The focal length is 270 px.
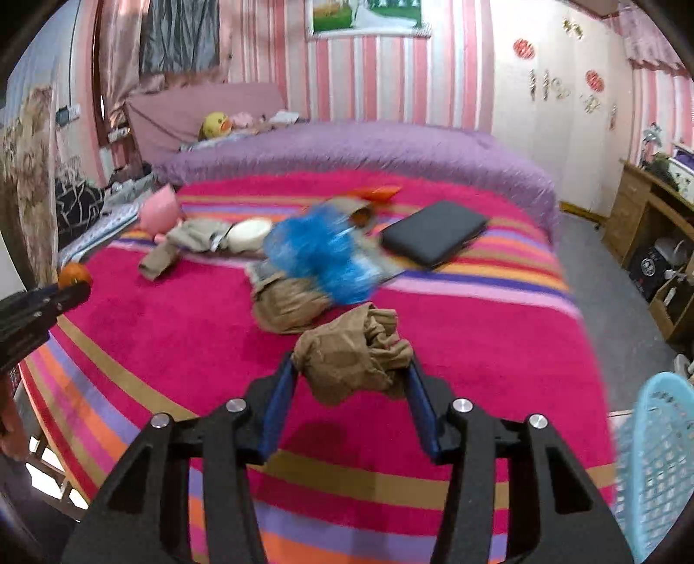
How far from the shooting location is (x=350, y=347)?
0.110 metres

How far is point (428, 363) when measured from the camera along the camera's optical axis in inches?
6.96

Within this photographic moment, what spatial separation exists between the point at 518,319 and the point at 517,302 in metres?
0.024

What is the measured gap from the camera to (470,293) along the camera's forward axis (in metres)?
0.231

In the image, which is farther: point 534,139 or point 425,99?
point 425,99

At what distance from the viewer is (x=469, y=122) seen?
218.6cm

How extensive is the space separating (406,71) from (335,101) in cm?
84.7

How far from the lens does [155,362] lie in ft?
0.576

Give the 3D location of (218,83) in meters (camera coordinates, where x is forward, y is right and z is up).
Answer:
(1.635, -1.139, 1.773)

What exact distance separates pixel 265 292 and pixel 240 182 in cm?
39.3

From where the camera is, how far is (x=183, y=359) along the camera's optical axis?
181mm

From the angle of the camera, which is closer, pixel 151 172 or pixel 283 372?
pixel 283 372

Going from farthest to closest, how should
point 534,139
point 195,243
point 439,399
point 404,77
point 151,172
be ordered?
point 404,77, point 534,139, point 151,172, point 195,243, point 439,399

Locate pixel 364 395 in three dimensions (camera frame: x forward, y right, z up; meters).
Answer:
(0.161, 0.010, -0.070)

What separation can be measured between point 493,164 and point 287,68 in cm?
277.1

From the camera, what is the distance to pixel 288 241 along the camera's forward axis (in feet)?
0.690

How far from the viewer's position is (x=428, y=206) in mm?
341

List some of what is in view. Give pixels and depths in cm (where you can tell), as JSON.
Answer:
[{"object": "light-blue basket", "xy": [654, 460]}, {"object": "crumpled brown paper wad", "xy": [354, 357], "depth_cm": 10.9}]
